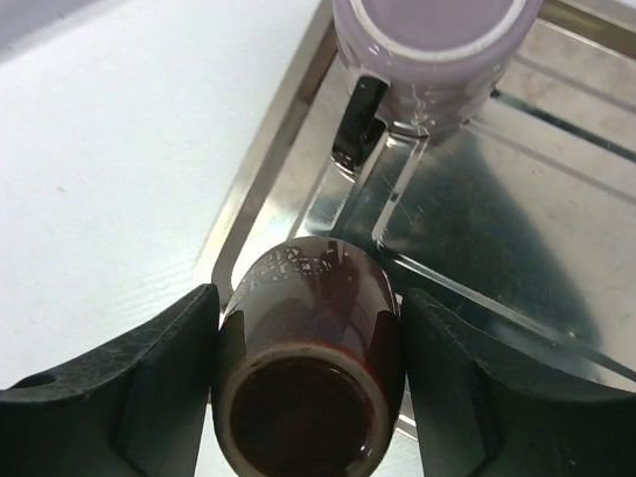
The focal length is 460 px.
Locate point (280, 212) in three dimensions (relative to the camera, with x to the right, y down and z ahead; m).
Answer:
(-0.022, -0.015, 0.275)

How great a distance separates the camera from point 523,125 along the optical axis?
256mm

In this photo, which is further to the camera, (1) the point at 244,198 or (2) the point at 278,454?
(1) the point at 244,198

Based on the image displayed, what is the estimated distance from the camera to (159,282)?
11.24 inches

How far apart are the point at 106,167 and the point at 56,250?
6.3cm

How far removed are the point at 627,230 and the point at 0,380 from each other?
15.56 inches

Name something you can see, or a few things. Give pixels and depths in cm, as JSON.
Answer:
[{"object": "metal tray", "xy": [556, 230], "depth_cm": 25.4}, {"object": "lavender mug", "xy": [439, 32], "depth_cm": 17.9}, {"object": "dark brown mug", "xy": [313, 313], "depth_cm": 11.0}]

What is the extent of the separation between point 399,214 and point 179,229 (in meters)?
0.134

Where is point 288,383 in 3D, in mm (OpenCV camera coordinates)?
(-7, 32, 103)

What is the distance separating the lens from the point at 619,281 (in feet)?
0.817

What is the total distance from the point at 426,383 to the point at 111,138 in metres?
0.254

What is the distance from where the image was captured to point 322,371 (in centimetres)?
10.1

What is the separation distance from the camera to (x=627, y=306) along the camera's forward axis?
24.8cm

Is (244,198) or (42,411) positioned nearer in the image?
(42,411)

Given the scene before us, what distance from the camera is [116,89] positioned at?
0.288 metres

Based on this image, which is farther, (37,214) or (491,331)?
(37,214)

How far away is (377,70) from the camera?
188 millimetres

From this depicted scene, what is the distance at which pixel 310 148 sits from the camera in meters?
0.273
